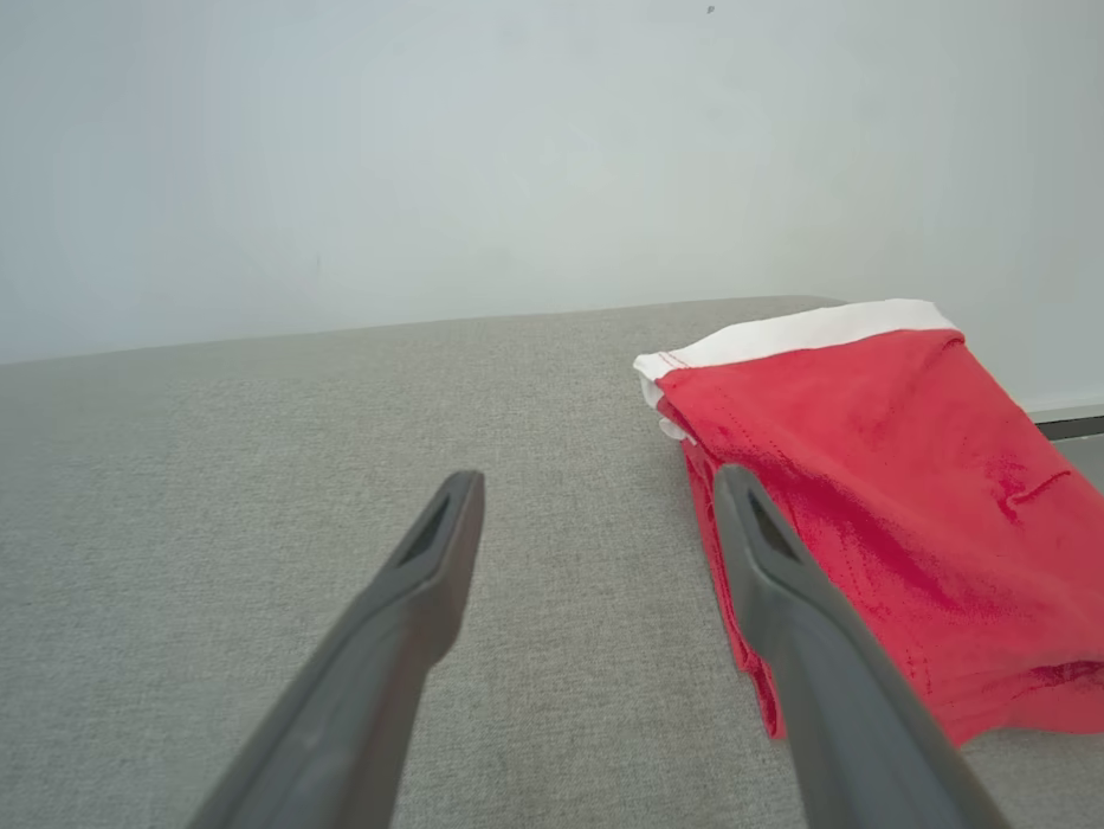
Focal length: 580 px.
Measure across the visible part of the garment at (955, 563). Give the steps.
Actual size ≈ 17.3 cm
Edges: (867, 304), (1011, 725)
Size in the image = sqrt((1011 - 867)^2 + (725 - 304)^2) = 445 px
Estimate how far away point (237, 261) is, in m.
0.550
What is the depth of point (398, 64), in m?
0.481
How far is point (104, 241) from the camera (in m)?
0.519
